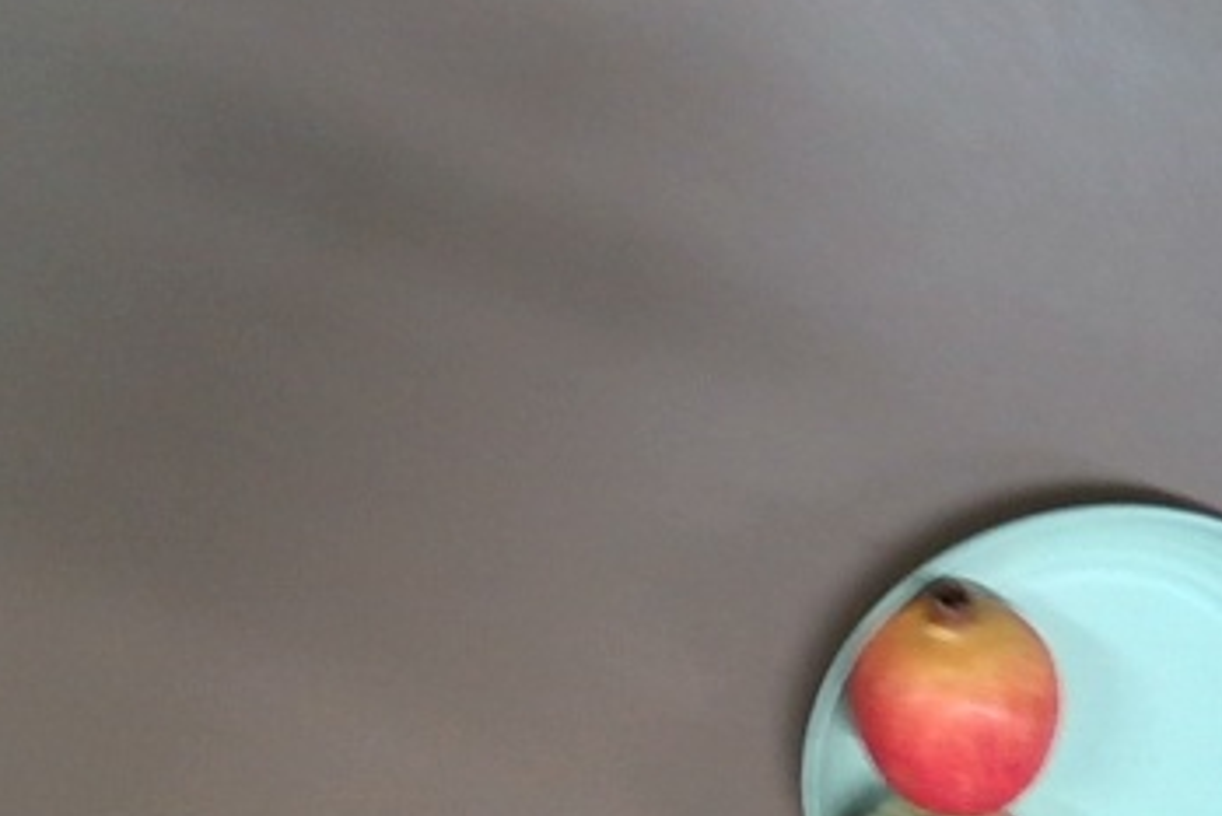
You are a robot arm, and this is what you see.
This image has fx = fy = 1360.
**Question:** Would the test x < width / 2 evaluate to true for the fruit @ x=954, y=684?
**Answer:** no

**Question:** After spinning the image half a turn, is the plate @ x=1209, y=807 on the right-hand side?
**Answer:** no

